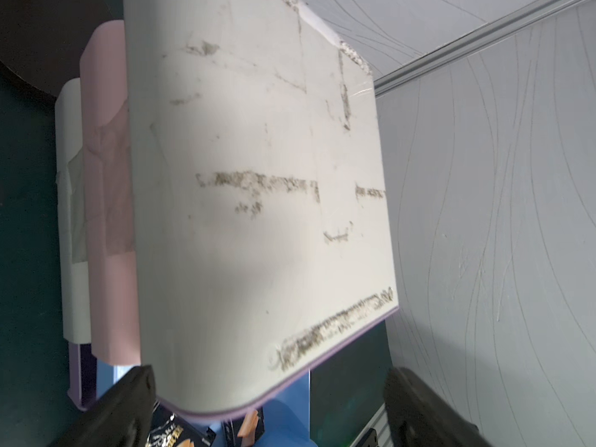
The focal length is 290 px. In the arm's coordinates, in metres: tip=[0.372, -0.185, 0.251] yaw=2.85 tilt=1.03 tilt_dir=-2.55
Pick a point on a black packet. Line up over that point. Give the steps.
Black packet: at (242, 429)
Spot straight below the gripper: (236, 377)
Gap right in the image ≈ 0.125 m
Gap up in the image ≈ -0.080 m
Image right, in the arm's axes = (cos(yaw), sin(yaw)) = (cos(2.85), sin(2.85)) = (-0.958, 0.287)
Image up, in the arm's axes = (-sin(yaw), cos(yaw)) = (-0.287, -0.958)
Move = gap right × image right + gap up × image up = 0.125 × (-0.958, 0.287) + (-0.080) × (-0.287, -0.958) = (-0.097, 0.113) m
New position = tip + move = (0.372, -0.185) + (-0.097, 0.113) = (0.275, -0.072) m
Distance to move = √((-0.097)² + 0.113²) = 0.149 m
Lined up before moving (within 0.02 m)? 0.149 ≥ 0.02, so no
